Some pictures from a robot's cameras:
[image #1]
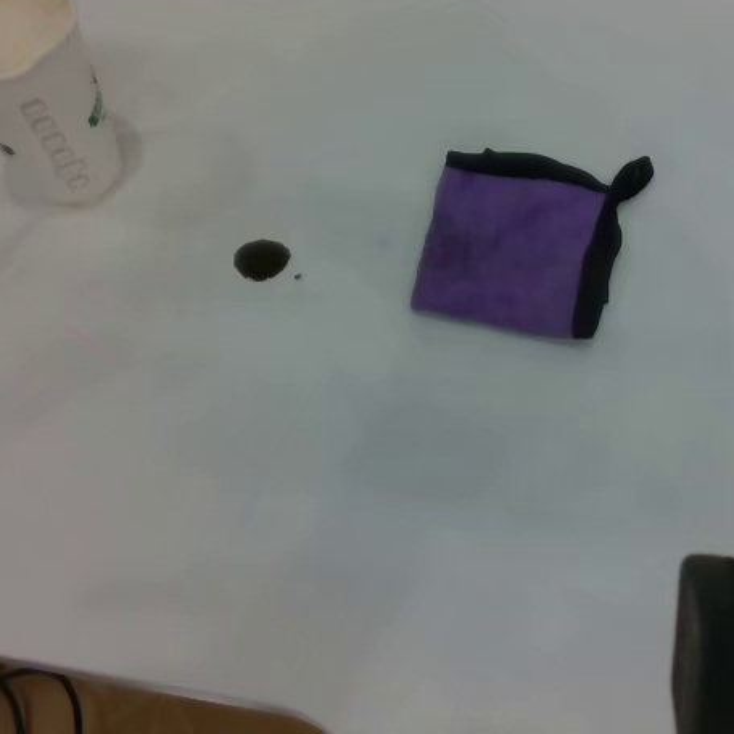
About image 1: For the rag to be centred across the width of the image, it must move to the left.
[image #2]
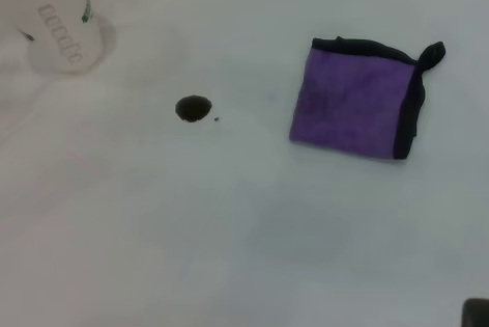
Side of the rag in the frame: right.
